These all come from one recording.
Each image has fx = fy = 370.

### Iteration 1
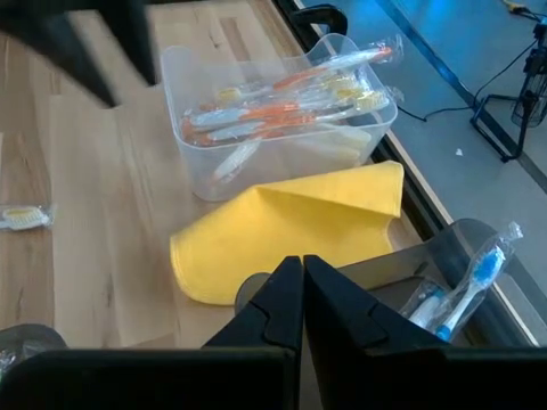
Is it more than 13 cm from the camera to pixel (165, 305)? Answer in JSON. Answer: {"result": true}
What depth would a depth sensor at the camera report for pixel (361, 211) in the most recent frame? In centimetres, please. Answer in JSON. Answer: {"result_cm": 32.4}

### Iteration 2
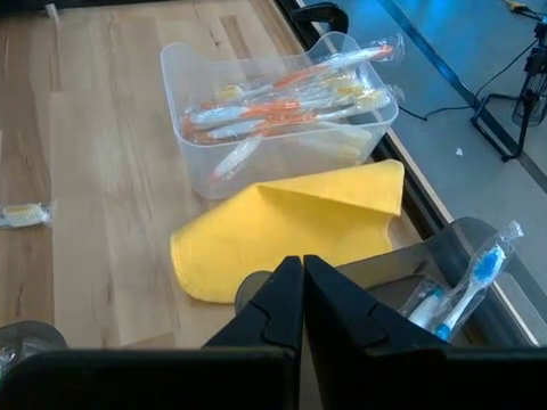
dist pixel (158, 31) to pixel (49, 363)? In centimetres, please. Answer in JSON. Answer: {"result_cm": 54.0}
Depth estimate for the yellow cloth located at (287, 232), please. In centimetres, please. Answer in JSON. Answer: {"result_cm": 32.4}
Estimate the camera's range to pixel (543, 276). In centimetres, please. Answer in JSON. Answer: {"result_cm": 138.4}
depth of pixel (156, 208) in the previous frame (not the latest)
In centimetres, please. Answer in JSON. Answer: {"result_cm": 33.9}
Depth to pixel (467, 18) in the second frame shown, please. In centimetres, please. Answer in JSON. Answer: {"result_cm": 252.0}
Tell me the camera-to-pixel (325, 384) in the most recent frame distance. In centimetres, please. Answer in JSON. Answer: {"result_cm": 7.9}
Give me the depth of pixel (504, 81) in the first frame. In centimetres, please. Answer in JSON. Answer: {"result_cm": 206.7}
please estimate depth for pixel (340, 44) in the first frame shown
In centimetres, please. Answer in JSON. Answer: {"result_cm": 39.0}
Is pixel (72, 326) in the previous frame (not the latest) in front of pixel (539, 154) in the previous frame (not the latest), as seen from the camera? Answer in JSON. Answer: {"result": true}
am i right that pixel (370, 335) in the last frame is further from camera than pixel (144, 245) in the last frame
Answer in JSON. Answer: {"result": false}
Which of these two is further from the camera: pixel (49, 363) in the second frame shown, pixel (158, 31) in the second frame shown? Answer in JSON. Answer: {"result": "pixel (158, 31) in the second frame shown"}
